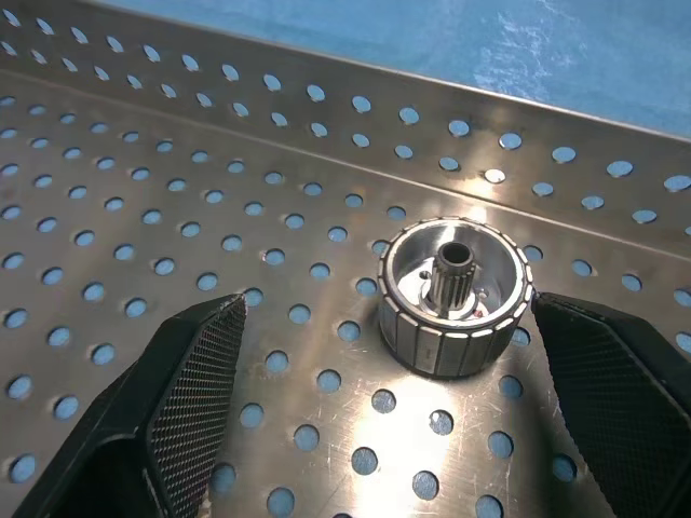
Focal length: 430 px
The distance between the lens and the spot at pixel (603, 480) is 7.4 centimeters.
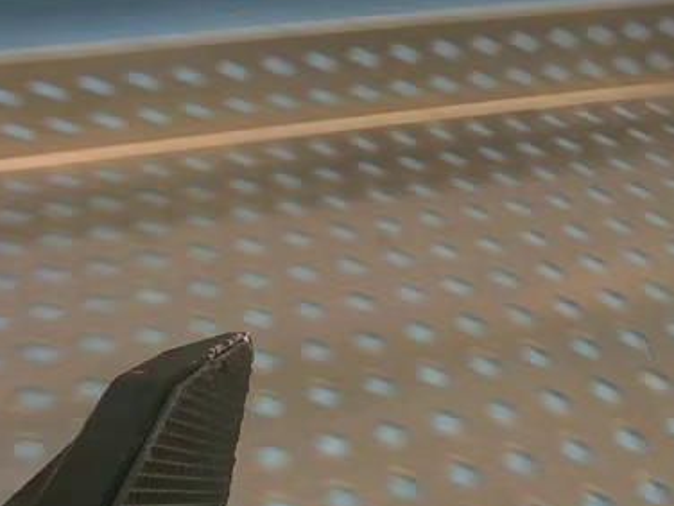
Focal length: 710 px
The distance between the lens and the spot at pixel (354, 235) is 23.3 centimeters.
